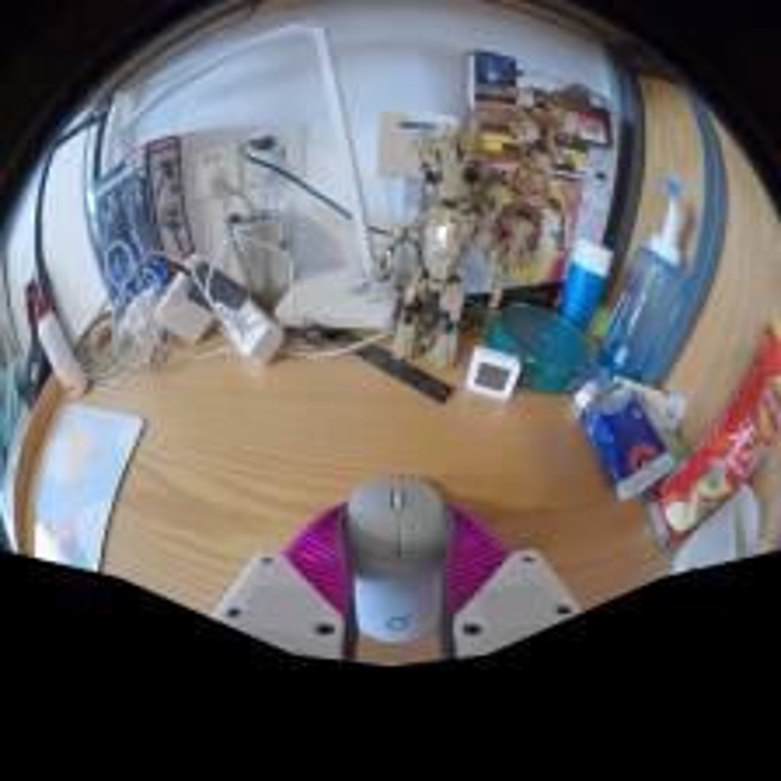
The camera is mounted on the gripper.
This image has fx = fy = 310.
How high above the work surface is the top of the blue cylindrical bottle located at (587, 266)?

Its top is 12.8 centimetres up.

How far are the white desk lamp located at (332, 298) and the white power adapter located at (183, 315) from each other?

Roughly 19.1 centimetres.

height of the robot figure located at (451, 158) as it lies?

It's 21.7 centimetres tall.

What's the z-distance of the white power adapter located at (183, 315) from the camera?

Depth: 29.7 centimetres.

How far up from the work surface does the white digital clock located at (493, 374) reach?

I'd say 4.3 centimetres.

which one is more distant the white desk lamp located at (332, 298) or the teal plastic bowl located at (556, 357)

The farther one is the white desk lamp.

